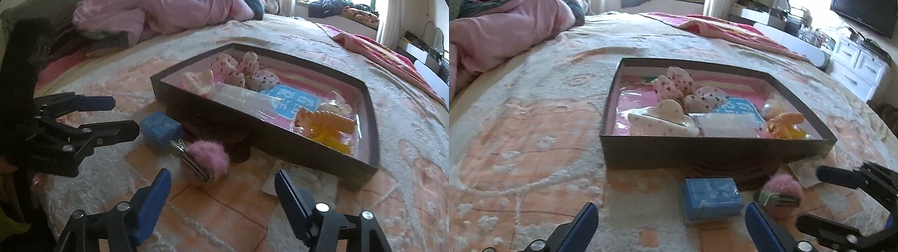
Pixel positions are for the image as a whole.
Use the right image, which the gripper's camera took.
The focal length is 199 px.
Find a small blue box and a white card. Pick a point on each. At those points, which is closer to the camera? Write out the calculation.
Small blue box: at (709, 197), depth: about 13.8 cm
White card: at (804, 170), depth: about 19.5 cm
Comparison: 13.8 < 19.5
Closer: small blue box
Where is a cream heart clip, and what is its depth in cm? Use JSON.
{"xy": [662, 117], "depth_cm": 20.5}
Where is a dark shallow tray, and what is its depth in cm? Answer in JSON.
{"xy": [715, 149], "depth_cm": 17.8}
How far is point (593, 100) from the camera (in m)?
0.28
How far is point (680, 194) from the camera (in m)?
0.17
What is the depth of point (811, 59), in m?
1.35
